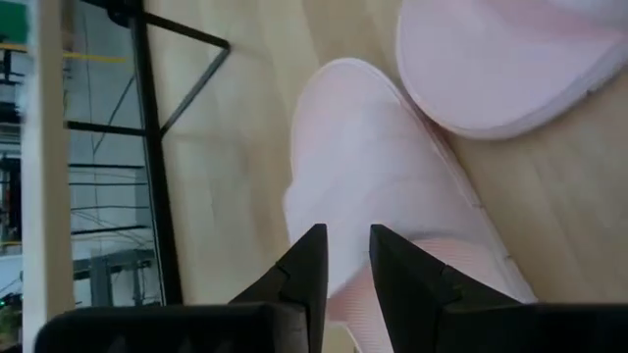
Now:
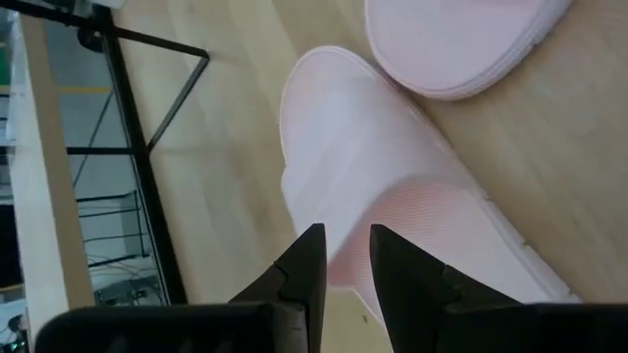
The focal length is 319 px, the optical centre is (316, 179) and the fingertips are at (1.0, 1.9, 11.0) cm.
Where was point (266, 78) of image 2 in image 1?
[284, 80]
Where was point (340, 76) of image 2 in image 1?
[363, 95]
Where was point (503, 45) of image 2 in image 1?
[551, 90]
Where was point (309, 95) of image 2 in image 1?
[325, 109]
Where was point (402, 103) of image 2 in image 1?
[427, 138]
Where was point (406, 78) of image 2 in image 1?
[434, 112]
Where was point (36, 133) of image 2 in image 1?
[38, 109]
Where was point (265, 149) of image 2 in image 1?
[275, 154]
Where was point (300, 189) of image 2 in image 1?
[303, 213]
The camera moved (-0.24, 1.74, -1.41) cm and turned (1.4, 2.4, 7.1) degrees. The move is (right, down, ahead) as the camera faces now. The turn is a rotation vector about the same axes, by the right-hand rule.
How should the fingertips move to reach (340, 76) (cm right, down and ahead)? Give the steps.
Match in image 1: (363, 95)
Lens distortion: small
Corrected for the turn = (363, 95) rotated by (-1.4, -2.4, -7.1) degrees = (339, 99)
Parallax in y = 99 - 76 = 23 px
Pixels from centre = 99 - 179 = -80 px
Depth = (focal length · move down - pixels from centre · move ahead) / parallax = (319 · 1.74 - (-80) · (-1.41)) / 23 = (555.06 - 112.8) / 23 = 442.26 / 23 = 19.2 cm
Right of the camera = (x - centre x) · depth / focal length = (340 - 316) · 19.2 / 319 = 1.4 cm
Down from the camera = (y - centre y) · depth / focal length = (76 - 179) · 19.2 / 319 = -6.2 cm
From the fingertips = (right, down, depth) - fingertips = (1.4, -6.2, 19.2) - (1.0, 1.9, 11.0) = (0.4, -8.1, 8.2) cm
If I closed now, would that point be between the fingertips? no
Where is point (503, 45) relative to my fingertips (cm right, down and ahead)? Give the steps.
Match in image 1: (551, 90)
Lens distortion: small
Corrected for the turn = (551, 90) rotated by (-1.4, -2.4, -7.1) degrees = (518, 74)
Parallax in y = 74 - 45 = 29 px
Pixels from centre = 74 - 179 = -105 px
Depth = (focal length · move down - pixels from centre · move ahead) / parallax = (319 · 1.74 - (-105) · (-1.41)) / 29 = (555.06 - 148.05) / 29 = 407.01 / 29 = 14.0 cm
Right of the camera ≈ 8.3 cm
Down from the camera ≈ -6.0 cm
From the fingertips = (right, down, depth) - fingertips = (8.3, -6.0, 14.0) - (1.0, 1.9, 11.0) = (7.3, -7.9, 3.0) cm
If I closed now, would that point be between the fingertips? no
